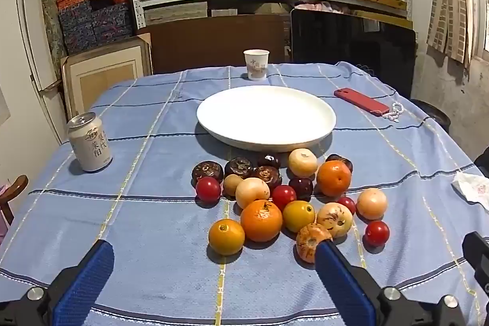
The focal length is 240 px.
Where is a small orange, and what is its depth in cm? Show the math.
Location: (260, 220)
Opposite edges: (249, 204), (273, 237)
Apparent span = sqrt((273 - 249)**2 + (237 - 204)**2) = 41 px
True span ~ 4.3 cm
Distance from the camera = focal length * true span / apparent span = 240 * 4.3 / 41 = 25.2 cm
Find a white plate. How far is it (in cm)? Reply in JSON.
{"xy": [277, 119], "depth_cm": 45.6}
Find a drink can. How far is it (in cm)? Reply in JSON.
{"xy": [88, 139], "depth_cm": 35.2}
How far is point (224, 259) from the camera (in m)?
0.246
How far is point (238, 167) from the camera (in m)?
0.332
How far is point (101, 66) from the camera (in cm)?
132.5
